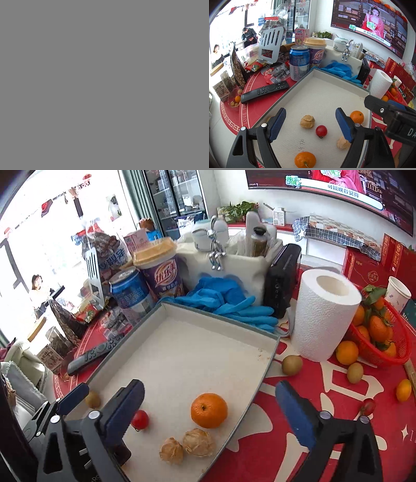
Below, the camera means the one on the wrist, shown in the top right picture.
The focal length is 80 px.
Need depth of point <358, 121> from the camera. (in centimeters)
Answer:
~13.9 cm.
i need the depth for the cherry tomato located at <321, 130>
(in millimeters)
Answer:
~131 mm.
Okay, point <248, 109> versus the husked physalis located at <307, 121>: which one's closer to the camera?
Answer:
The husked physalis located at <307, 121>.
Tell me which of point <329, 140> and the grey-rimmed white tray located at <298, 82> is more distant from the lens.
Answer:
The grey-rimmed white tray located at <298, 82>.
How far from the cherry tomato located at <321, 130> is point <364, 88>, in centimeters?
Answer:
~18.5 cm.
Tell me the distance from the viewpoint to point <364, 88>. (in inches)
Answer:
~8.3 in.
